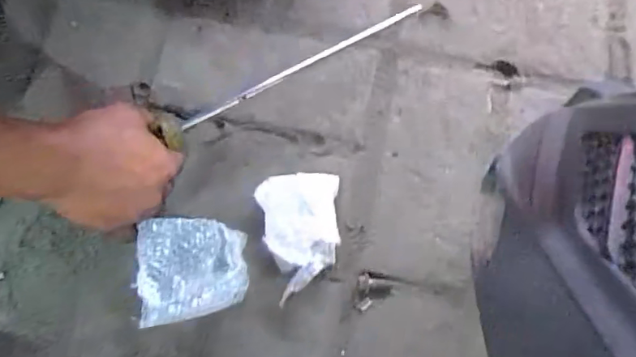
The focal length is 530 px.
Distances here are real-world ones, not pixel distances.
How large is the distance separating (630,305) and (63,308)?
39.9cm

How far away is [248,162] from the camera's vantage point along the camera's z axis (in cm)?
45.8

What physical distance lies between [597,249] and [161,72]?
1.311 feet

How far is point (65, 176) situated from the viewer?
352 millimetres

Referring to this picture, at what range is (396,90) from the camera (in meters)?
0.483

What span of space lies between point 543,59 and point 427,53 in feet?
0.359

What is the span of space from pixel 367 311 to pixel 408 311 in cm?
3.4

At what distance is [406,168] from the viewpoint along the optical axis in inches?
18.33

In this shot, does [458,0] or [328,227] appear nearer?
[328,227]

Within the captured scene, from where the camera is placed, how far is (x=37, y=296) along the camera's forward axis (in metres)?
0.412

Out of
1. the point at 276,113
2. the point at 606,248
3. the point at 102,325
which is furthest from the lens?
the point at 276,113

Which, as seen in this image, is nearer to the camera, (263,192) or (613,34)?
(263,192)

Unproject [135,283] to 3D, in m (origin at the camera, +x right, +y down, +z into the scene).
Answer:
(-0.141, 0.081, 0.410)

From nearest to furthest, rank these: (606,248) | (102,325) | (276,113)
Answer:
(606,248) < (102,325) < (276,113)

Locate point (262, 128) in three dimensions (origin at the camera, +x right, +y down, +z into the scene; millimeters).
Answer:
(-49, -44, 469)

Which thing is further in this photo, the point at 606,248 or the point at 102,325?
the point at 102,325

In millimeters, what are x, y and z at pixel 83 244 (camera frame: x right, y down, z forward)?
(-192, 54, 435)

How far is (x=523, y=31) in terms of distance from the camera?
50.2cm

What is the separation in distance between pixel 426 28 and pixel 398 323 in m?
0.270

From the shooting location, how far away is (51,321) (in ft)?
1.348

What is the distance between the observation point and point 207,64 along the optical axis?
484mm

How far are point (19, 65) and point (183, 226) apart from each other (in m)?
0.216

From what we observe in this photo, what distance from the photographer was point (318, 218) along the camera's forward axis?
0.432 metres
